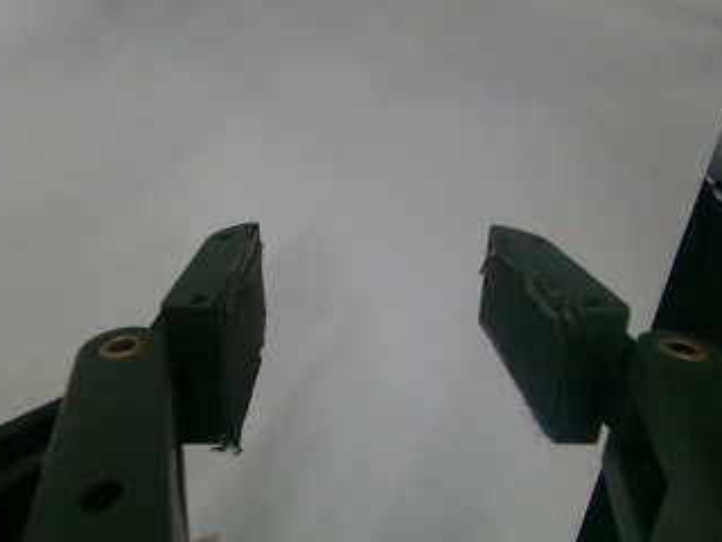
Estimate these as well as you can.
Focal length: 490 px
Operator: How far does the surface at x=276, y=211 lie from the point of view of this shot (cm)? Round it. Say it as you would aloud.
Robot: twenty centimetres
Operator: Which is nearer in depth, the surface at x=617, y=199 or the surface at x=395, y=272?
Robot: the surface at x=395, y=272
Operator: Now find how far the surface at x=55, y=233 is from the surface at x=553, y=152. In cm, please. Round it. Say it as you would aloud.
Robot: twenty-three centimetres
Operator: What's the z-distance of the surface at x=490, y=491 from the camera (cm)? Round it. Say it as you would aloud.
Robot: seventeen centimetres
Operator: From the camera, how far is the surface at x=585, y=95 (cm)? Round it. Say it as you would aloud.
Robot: twenty-eight centimetres
